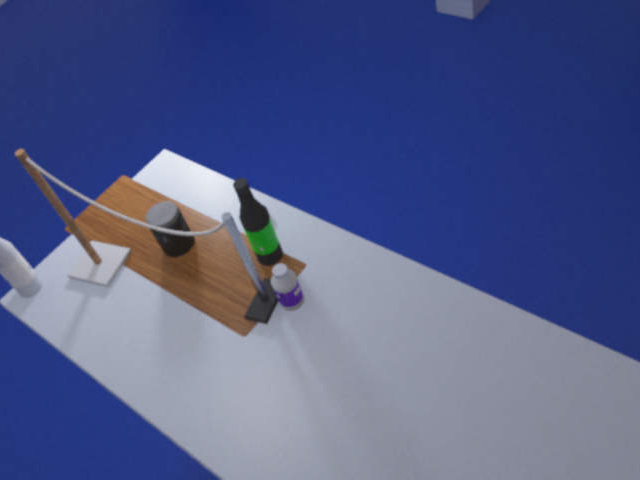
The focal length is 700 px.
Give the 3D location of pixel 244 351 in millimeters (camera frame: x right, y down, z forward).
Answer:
(-152, 224, 1394)

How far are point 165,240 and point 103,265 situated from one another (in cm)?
18.3

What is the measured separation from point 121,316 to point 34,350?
120.7 centimetres

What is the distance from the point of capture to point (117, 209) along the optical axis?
1.752 metres

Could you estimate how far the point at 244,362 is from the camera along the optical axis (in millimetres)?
1377

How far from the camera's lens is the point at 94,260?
1605 millimetres

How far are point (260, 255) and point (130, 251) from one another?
34.7cm

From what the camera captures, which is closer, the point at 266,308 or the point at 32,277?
the point at 266,308

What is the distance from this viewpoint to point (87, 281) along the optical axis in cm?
159.9

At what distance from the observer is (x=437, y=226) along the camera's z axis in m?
2.511

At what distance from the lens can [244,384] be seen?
52.95 inches

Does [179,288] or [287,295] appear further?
[179,288]

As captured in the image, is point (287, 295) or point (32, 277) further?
point (32, 277)

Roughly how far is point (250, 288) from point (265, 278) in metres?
0.041

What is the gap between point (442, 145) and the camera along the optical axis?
109.09 inches

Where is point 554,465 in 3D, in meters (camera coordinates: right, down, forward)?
(0.376, 0.362, 1.130)

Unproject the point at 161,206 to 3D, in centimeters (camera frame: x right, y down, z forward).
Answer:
(-35.6, -7.5, 155.1)

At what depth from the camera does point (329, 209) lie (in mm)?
2677

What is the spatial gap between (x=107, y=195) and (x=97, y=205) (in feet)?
1.330

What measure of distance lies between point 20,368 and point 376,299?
1.655 metres

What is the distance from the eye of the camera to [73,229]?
1.523m
